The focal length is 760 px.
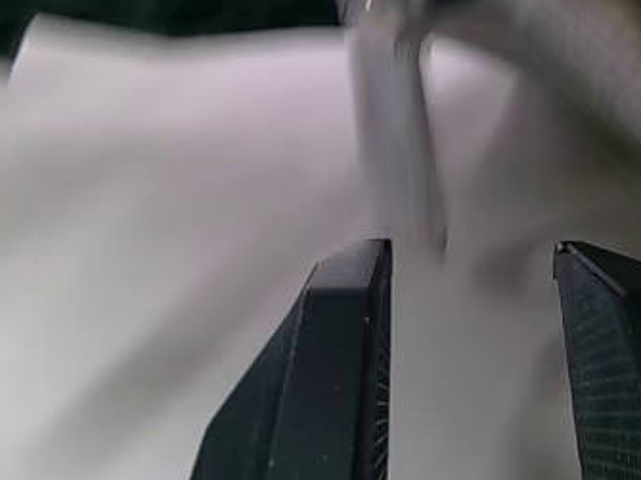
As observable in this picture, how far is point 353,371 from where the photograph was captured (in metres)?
0.07

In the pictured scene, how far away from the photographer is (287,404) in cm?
6.7

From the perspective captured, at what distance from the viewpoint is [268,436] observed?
65 millimetres

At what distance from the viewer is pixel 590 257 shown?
7.9cm

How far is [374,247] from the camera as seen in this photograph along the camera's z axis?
83 mm
